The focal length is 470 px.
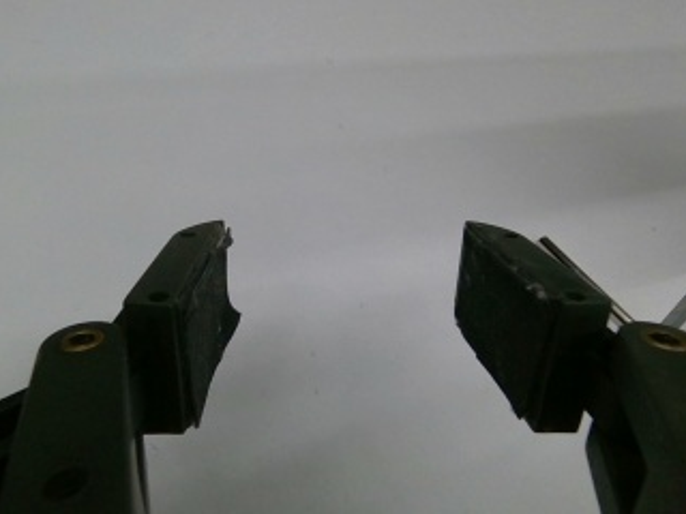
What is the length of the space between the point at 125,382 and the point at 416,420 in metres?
0.113

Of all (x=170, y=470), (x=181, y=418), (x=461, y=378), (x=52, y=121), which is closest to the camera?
(x=181, y=418)

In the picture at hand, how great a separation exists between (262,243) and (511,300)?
0.117 m

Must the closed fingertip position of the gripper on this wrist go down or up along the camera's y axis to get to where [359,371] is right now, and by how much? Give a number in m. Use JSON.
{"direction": "down", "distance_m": 0.032}

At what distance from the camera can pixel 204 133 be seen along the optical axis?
0.716ft

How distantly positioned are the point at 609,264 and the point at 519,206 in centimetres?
4.7

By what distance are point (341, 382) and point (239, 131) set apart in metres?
0.134

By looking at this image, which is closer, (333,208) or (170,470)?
(170,470)

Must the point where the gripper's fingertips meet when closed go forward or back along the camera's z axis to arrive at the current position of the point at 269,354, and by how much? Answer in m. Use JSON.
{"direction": "forward", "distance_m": 0.043}

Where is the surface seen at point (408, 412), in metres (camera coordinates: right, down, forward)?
(0.021, 0.052, 0.156)

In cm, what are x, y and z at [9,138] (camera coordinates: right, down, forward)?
(-14.5, -5.2, 19.2)

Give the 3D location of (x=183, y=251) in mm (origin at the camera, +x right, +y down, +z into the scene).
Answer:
(-32, -1, 91)

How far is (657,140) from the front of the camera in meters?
0.297

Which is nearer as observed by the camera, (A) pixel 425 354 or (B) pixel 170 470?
(B) pixel 170 470

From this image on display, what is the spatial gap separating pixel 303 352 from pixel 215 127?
12.4 cm

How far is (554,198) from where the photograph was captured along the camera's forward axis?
9.50 inches

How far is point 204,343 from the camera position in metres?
0.085

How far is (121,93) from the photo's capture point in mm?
224

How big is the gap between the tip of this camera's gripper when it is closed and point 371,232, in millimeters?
90

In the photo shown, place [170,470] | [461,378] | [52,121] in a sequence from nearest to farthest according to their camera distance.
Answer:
[170,470] < [461,378] < [52,121]

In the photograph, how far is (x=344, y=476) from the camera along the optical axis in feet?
0.455

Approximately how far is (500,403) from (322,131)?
5.93 inches

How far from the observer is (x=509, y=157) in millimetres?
255

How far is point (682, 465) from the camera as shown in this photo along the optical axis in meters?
0.054

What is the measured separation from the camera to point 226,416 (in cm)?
14.2

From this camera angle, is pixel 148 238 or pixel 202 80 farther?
pixel 202 80

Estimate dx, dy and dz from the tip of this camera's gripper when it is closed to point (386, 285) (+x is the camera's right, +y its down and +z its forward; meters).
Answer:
(0.015, 0.004, 0.072)
